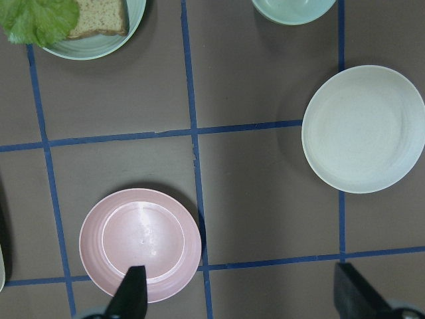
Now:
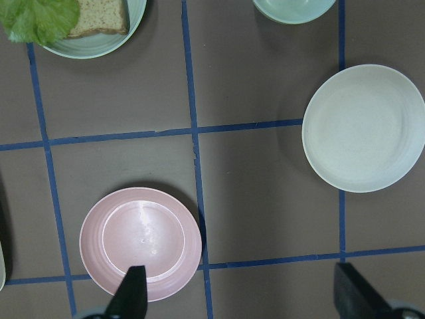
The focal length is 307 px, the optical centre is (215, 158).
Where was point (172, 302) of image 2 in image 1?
[172, 303]
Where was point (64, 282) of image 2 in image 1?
[64, 283]
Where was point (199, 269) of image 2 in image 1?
[199, 270]
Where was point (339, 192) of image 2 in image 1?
[339, 193]
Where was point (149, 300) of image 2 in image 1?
[149, 301]
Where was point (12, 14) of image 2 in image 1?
[12, 15]
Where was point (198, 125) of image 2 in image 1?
[198, 126]
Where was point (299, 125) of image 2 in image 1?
[299, 126]
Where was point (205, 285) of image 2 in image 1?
[205, 286]
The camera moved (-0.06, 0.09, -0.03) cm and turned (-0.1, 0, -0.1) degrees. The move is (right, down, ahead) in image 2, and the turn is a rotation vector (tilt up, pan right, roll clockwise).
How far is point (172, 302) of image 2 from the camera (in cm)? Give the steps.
Match in image 1: (172, 303)
Lens distortion: small
Without the rotation = (172, 303) rotated by (0.1, 0, 0.1) degrees = (172, 302)
Disparity in x = 172 - 172 = 0 px, too small to triangulate
Depth by eye ~ 55.5 cm
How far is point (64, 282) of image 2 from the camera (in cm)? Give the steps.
Match in image 1: (64, 283)
Lens distortion: small
Without the rotation = (64, 283) rotated by (0.1, 0, 0.1) degrees = (64, 282)
Disparity in x = 64 - 64 = 0 px, too small to triangulate
Depth by eye ~ 54.5 cm
